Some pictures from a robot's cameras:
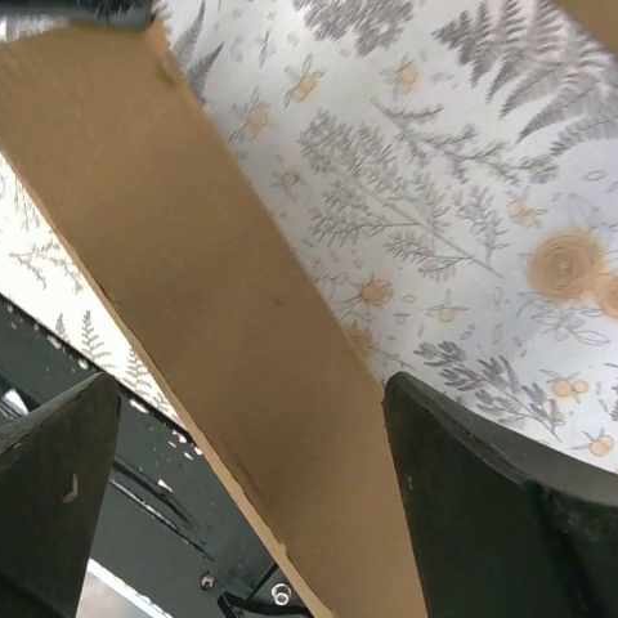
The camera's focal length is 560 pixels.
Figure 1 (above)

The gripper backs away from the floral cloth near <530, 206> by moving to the left.
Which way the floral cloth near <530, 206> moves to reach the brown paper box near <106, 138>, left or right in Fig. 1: left.
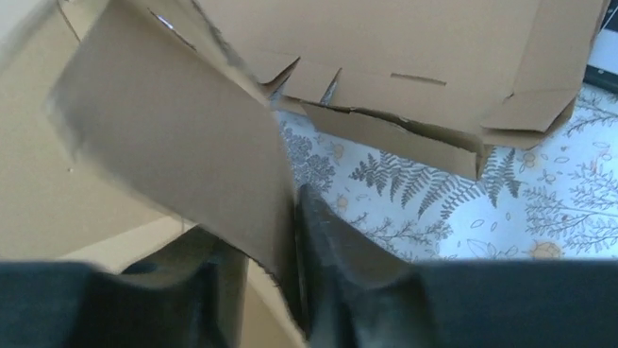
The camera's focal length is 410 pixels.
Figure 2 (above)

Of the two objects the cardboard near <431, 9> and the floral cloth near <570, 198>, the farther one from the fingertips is the cardboard.
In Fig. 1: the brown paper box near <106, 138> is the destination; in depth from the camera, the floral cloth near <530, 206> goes closer
